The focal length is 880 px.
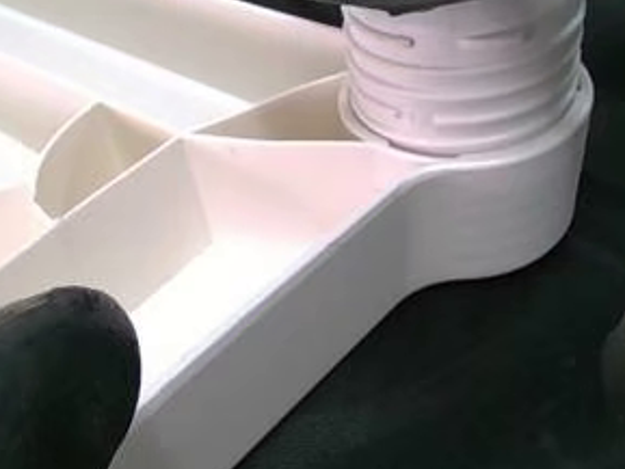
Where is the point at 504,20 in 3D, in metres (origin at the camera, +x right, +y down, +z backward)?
(0.034, -0.038, -0.158)

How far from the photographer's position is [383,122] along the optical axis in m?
0.179

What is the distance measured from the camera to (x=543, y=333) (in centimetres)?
19.6

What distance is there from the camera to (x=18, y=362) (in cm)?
7.7

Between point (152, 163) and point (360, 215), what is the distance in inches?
1.96

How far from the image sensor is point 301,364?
0.577 feet

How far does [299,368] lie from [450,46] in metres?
0.069

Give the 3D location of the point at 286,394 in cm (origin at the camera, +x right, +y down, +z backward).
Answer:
(-0.5, 3.3, -17.8)

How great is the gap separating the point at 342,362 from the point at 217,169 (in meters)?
0.051

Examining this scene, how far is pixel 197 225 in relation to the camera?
205 mm

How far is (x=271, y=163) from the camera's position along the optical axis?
0.190 meters

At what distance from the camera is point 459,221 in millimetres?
185

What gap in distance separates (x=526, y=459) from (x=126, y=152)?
4.56 inches

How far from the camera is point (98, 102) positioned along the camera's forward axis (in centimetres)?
21.2

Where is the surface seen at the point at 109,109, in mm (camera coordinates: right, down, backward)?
(-48, -30, -210)

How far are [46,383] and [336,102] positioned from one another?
137 millimetres

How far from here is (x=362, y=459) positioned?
17.8cm
